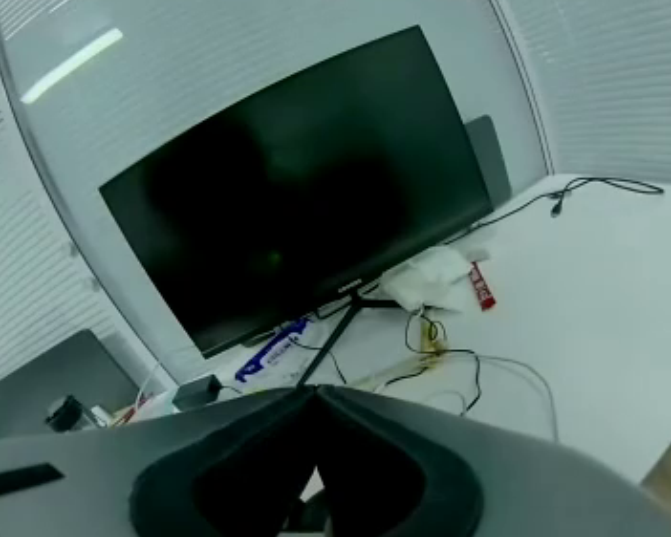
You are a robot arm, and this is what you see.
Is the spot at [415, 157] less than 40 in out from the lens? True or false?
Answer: true
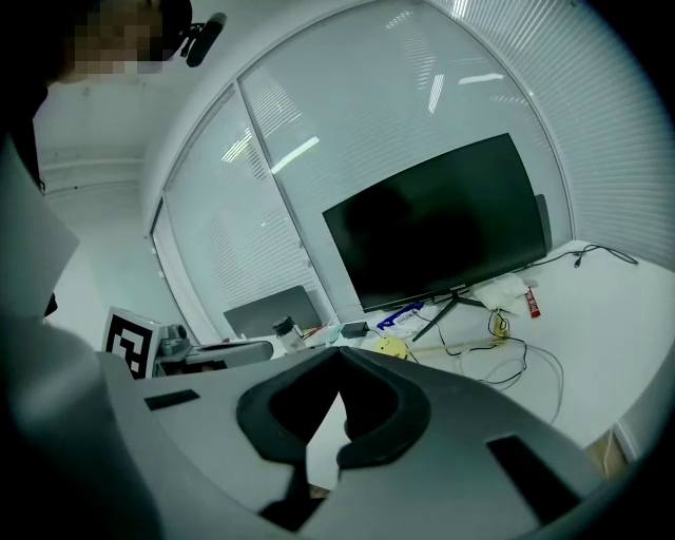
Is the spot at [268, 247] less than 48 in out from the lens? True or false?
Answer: true
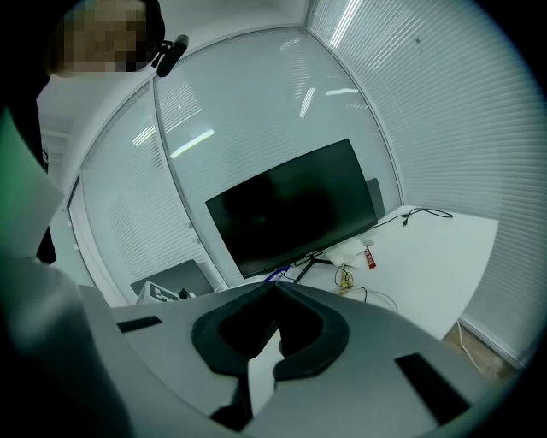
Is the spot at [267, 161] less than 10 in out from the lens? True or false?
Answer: false
